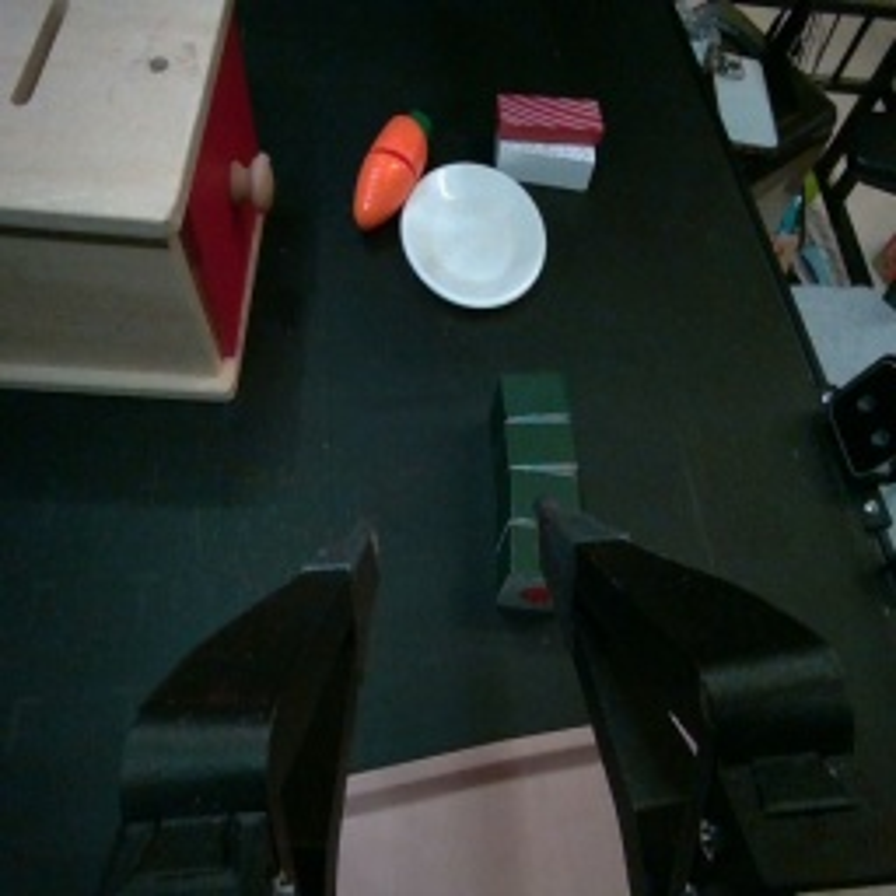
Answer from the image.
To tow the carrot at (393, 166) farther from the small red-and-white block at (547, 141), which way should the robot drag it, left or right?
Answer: left
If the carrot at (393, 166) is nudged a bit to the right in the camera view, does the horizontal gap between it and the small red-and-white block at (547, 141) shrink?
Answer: yes
